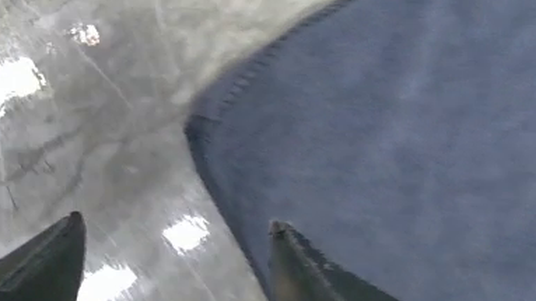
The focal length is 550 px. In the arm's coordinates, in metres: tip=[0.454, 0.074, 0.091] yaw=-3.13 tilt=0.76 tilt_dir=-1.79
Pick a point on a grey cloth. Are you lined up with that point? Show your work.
Grey cloth: at (444, 128)
Spot straight below the gripper: (144, 181)
Error right in the image ≈ 0.140 m
Error up in the image ≈ 0.020 m
Image right, in the arm's axes = (cos(yaw), sin(yaw)) = (cos(-3.13), sin(-3.13)) = (-1.000, -0.012)
Image up, in the arm's axes = (-sin(yaw), cos(yaw)) = (0.012, -1.000)
Move = error right × image right + error up × image up = 0.140 × (-1.000, -0.012) + 0.020 × (0.012, -1.000) = (-0.140, -0.022) m
Goal = tip + move = (0.454, 0.074) + (-0.140, -0.022) = (0.314, 0.052) m
Length of the move = √((-0.140)² + (-0.022)²) = 0.142 m
Lined up (within 0.02 m)? 0.142 ≥ 0.02, so no
